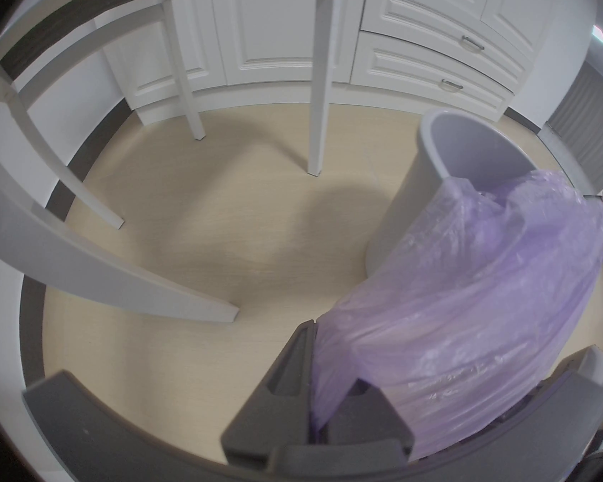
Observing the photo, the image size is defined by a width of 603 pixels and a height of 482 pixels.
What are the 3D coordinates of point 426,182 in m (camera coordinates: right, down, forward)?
(0.085, -0.040, 0.106)

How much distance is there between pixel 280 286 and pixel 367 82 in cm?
67.1

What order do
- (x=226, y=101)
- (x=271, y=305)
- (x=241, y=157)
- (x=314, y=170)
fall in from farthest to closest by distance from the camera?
1. (x=226, y=101)
2. (x=241, y=157)
3. (x=314, y=170)
4. (x=271, y=305)

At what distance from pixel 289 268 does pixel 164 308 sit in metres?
0.208

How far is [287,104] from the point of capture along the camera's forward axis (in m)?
0.546

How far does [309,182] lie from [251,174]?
13.7 centimetres

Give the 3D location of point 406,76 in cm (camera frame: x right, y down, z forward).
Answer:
(34.7, -55.6, 42.4)

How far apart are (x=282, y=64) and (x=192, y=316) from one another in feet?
2.160

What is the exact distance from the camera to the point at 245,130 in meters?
0.480

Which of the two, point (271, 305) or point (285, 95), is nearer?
point (271, 305)

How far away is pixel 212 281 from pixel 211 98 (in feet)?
2.002

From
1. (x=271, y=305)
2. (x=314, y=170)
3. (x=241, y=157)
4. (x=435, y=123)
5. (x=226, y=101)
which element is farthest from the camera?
(x=226, y=101)

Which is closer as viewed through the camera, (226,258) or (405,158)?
(226,258)

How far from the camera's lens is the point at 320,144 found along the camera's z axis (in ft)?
1.052

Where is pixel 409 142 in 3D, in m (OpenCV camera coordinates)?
(0.336, -0.306, 0.473)

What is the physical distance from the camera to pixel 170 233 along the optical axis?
0.342m

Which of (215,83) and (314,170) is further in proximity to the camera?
(215,83)

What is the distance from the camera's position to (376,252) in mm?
250

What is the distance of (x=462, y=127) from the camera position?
14.7 centimetres

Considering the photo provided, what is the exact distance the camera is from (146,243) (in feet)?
1.087

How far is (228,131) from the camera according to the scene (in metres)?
0.480

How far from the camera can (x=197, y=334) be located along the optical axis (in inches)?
10.39

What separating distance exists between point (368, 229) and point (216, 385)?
1.247ft
